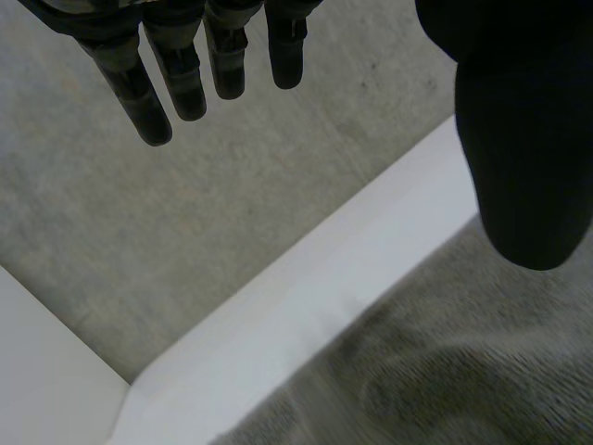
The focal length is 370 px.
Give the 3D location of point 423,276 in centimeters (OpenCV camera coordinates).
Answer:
(11.2, 4.5, 32.2)

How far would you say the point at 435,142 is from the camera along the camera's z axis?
0.636 metres

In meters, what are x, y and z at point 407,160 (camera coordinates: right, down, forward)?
(0.197, -0.116, 0.651)

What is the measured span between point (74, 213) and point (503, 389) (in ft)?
2.062

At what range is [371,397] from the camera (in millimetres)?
247

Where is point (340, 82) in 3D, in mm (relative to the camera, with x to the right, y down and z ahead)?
(78, -260, 657)

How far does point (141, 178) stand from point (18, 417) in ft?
1.180

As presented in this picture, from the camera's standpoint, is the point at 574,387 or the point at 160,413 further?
the point at 160,413

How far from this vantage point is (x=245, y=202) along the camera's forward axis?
64.9 centimetres

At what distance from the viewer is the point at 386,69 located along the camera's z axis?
0.672 metres

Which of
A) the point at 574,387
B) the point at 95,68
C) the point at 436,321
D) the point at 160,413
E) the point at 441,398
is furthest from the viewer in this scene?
the point at 95,68

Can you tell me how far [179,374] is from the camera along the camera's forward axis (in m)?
0.514

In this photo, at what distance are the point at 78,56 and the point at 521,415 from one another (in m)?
0.691

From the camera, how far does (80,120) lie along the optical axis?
0.573 m

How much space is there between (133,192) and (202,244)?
5.62 inches

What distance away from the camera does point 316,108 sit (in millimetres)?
653

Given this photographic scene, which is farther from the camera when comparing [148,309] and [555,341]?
[148,309]

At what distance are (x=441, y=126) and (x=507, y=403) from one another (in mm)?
598

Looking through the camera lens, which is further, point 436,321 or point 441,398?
point 436,321

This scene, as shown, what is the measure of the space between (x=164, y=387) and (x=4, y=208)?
1.246 ft

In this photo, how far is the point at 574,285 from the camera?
220 mm

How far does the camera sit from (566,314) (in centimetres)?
20.7

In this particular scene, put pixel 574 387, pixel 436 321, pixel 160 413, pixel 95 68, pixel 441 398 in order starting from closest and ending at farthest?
pixel 574 387, pixel 441 398, pixel 436 321, pixel 160 413, pixel 95 68
